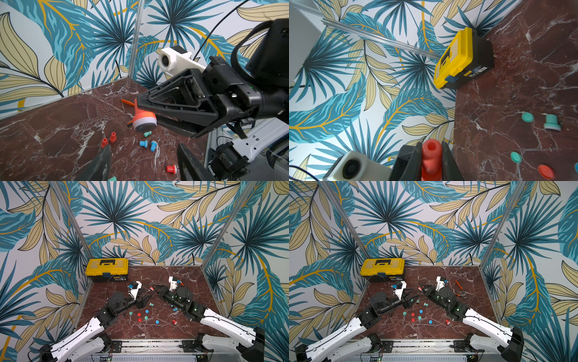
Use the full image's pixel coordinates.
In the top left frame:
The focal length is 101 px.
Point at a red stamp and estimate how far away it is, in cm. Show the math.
Location: (144, 119)
Edge pixels: (135, 114), (156, 117)
Apparent size = sqrt((156 - 135)^2 + (117 - 114)^2) = 21 px
True size: about 2.2 cm
Depth = focal length * true size / apparent size = 101 * 2.2 / 21 = 10.6 cm
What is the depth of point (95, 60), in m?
0.64
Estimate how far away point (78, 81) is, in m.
0.61
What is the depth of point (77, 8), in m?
0.46
